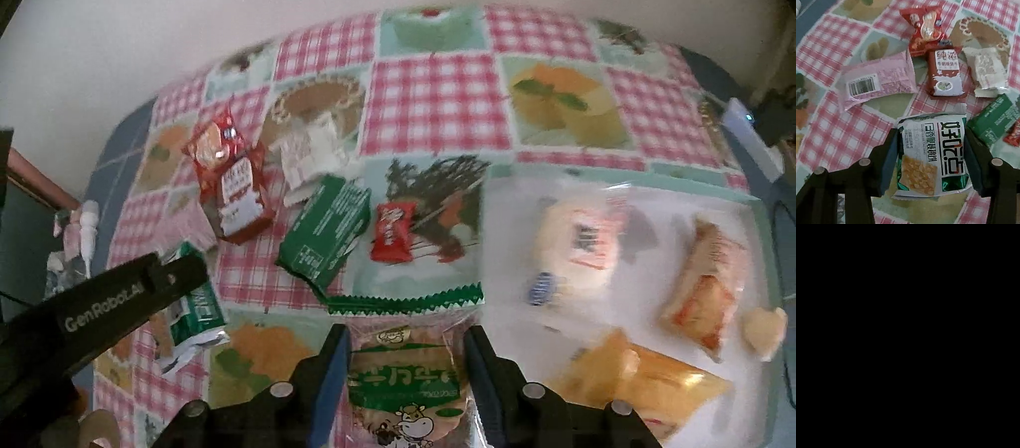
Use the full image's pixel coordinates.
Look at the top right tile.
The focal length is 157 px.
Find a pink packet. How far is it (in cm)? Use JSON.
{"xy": [879, 80], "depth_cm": 17.5}
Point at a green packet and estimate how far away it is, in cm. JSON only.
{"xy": [996, 121], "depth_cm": 18.4}
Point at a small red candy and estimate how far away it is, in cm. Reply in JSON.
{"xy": [1016, 134], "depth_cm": 19.3}
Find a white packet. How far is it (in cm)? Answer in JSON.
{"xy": [988, 70], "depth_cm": 21.4}
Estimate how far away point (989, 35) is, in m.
0.258
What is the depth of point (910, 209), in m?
0.159
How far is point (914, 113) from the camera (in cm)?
20.2
